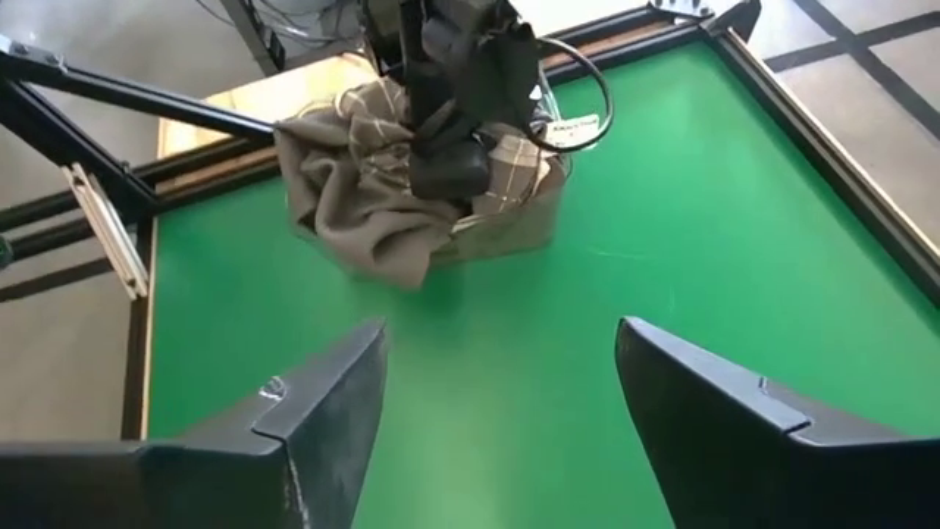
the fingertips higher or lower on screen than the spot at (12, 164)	Lower.
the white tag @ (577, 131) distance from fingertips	12.4 in.
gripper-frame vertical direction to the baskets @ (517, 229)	Down.
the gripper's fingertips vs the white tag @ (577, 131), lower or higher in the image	Lower.
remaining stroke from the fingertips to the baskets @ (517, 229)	13.4 in.
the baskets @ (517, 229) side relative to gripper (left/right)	Right.
